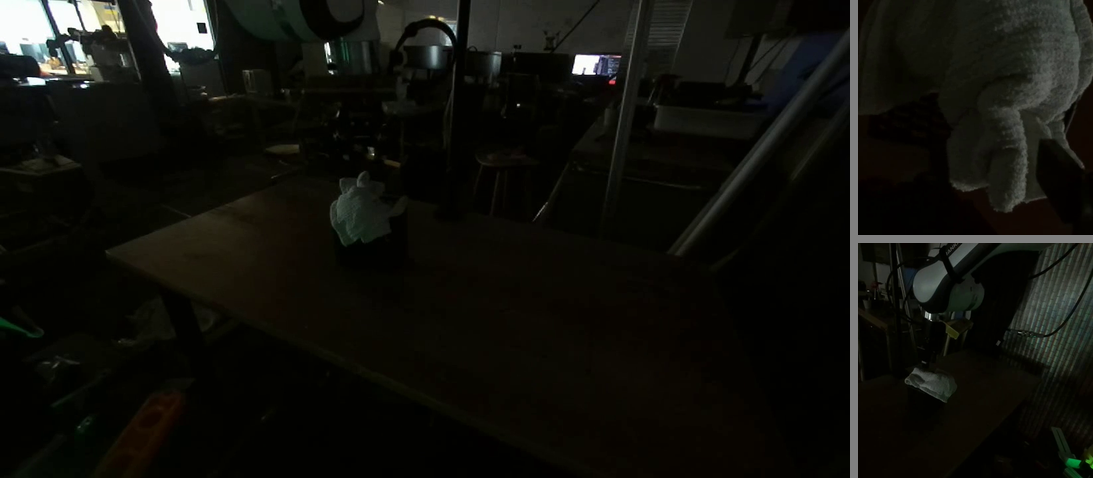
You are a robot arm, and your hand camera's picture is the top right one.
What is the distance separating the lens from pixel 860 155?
39.8cm

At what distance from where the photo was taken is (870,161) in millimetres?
402

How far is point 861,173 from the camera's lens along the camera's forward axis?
1.344ft

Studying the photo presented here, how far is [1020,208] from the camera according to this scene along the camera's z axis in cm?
44.9

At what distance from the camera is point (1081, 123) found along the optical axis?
39.7 centimetres

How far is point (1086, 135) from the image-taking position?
40.5 centimetres

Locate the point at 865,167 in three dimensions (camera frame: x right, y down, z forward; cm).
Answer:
(-13.0, 6.0, 40.6)

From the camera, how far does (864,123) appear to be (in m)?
0.38

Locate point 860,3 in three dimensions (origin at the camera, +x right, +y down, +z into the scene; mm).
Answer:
(-107, -107, 317)

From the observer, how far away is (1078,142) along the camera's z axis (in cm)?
40.9

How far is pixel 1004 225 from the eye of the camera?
460 mm
